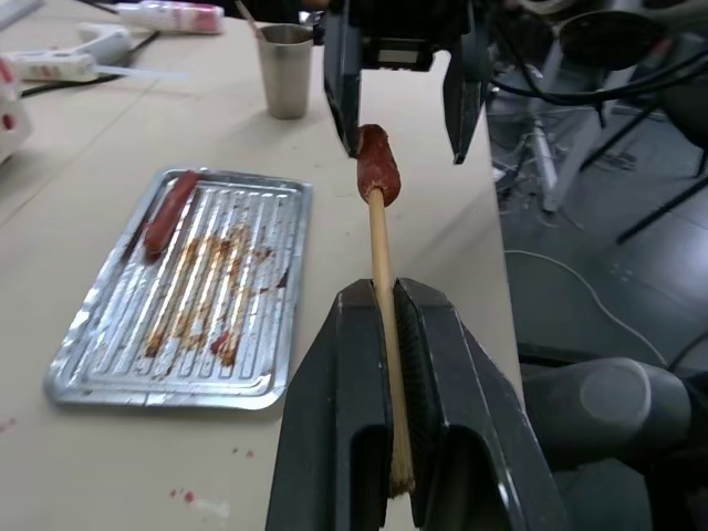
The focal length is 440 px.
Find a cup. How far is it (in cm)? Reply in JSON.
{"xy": [285, 70], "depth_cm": 45.1}
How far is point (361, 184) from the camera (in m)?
0.151
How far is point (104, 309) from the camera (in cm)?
28.4
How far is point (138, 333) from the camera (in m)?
0.270
